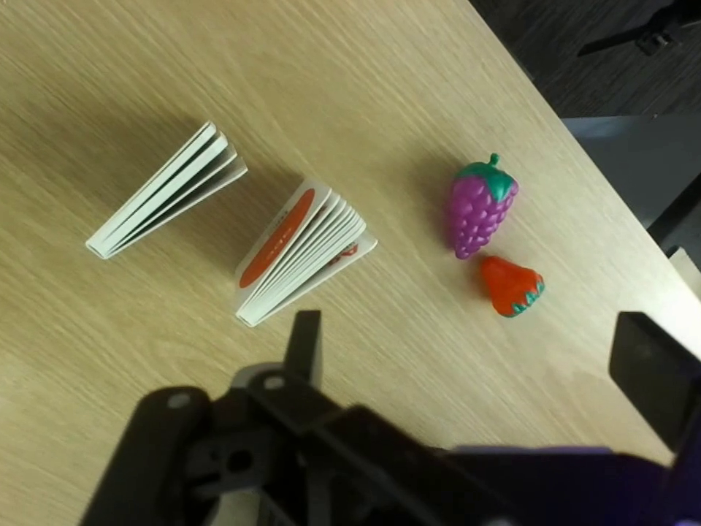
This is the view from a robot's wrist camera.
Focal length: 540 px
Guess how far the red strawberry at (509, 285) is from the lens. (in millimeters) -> 425
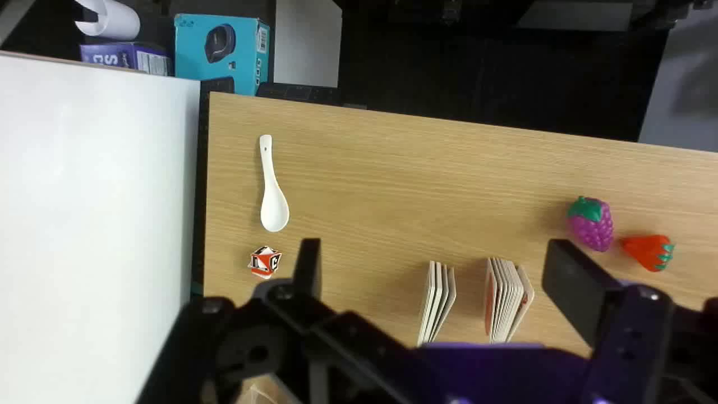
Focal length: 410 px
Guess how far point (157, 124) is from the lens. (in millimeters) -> 570
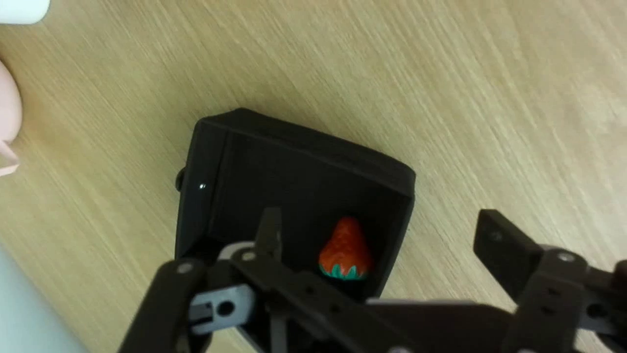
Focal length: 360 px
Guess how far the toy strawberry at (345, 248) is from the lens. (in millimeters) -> 302
